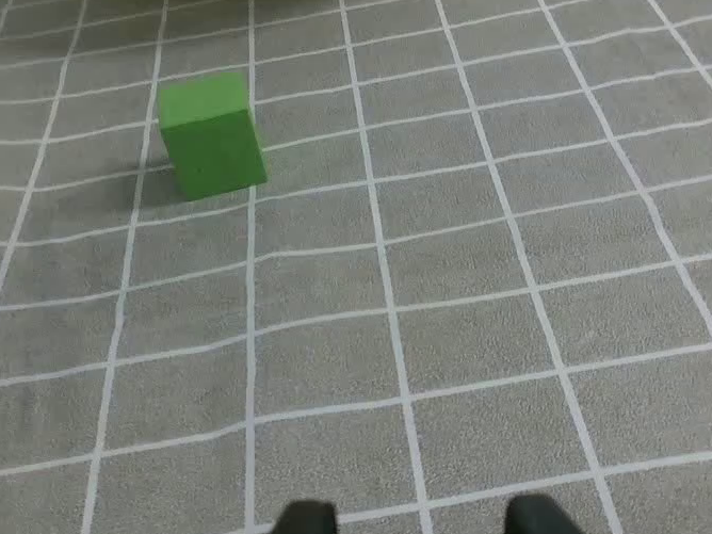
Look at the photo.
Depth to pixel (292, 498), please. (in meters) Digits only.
0.275
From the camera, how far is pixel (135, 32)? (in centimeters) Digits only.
54.2
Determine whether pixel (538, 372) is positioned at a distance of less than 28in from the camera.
Yes
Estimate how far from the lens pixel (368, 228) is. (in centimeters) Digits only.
36.9
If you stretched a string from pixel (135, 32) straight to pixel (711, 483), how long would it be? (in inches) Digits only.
15.9
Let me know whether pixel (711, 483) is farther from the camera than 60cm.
No
